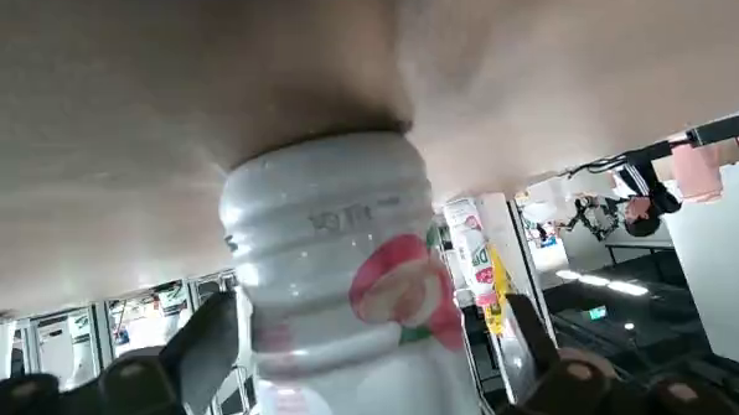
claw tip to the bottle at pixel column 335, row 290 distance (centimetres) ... 4
